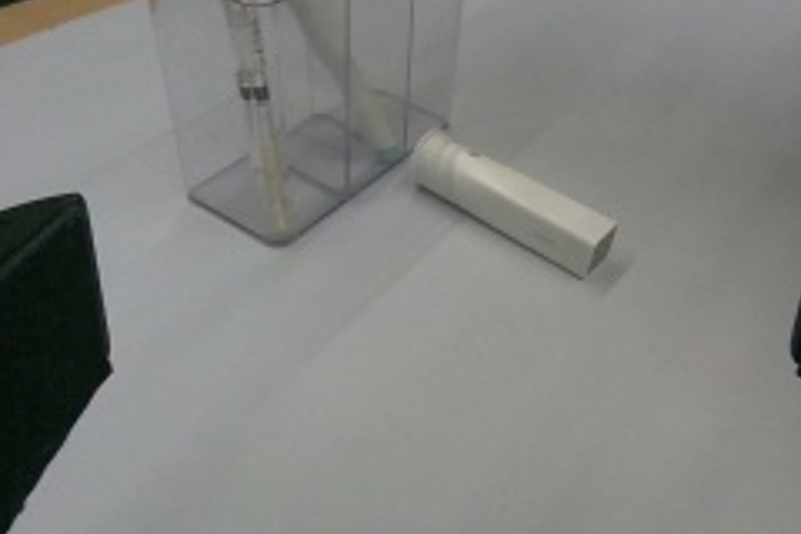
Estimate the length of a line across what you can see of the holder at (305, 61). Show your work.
Physical span ≈ 13.2 cm
Edge pixels: (170, 116), (458, 20)
Apparent span = √((458 − 170)² + (116 − 20)²) = 304 px
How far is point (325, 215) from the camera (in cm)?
30.7
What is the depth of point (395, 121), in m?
0.322
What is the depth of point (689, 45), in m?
0.444
